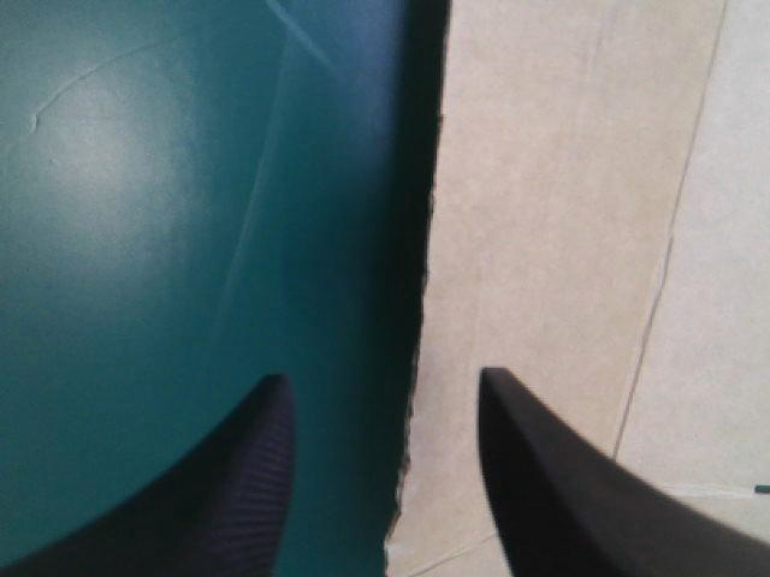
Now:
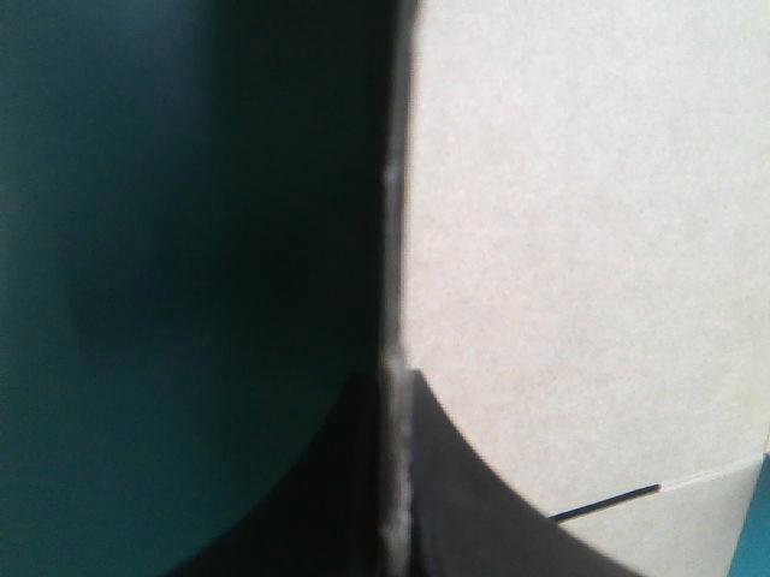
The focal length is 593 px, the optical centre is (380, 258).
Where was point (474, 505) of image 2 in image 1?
on the gripper
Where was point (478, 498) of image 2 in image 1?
on the gripper
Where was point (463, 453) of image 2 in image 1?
on the gripper
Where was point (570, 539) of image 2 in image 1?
on the gripper
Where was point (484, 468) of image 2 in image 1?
on the gripper
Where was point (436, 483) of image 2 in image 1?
on the gripper
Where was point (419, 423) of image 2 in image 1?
on the gripper
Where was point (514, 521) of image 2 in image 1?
on the gripper
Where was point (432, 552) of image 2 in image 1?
on the gripper
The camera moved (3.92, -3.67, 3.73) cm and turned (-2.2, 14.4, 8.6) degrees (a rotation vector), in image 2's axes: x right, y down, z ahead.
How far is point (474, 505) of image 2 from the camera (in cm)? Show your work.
In image 1: it moves with the camera, so can't triangulate
Depth by eye ≈ 7.2 cm
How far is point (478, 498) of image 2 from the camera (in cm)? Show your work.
In image 1: it moves with the camera, so can't triangulate
Depth by eye ≈ 7.3 cm
